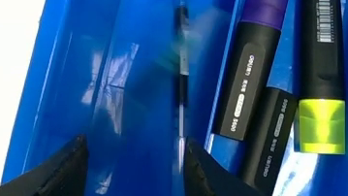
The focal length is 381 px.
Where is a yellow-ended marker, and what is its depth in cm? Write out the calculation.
Pixel: (320, 79)
Endpoints: (299, 70), (343, 70)
Size in pixels = 343 - 299 = 44 px
Real size ~ 2.5 cm
Distance from the camera = focal length * real size / size in pixels = 381 * 2.5 / 44 = 21.6 cm
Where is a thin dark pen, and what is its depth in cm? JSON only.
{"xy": [179, 79], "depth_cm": 25.6}
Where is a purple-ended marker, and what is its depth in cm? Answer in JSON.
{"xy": [252, 58], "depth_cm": 23.4}
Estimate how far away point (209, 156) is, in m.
0.122
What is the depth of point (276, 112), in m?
0.227
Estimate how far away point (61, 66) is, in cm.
19.8
